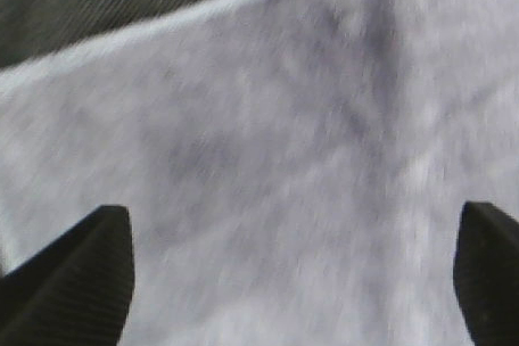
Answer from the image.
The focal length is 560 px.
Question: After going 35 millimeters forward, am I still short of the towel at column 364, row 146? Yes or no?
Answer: yes

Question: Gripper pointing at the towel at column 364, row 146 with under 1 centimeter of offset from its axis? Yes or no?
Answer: no

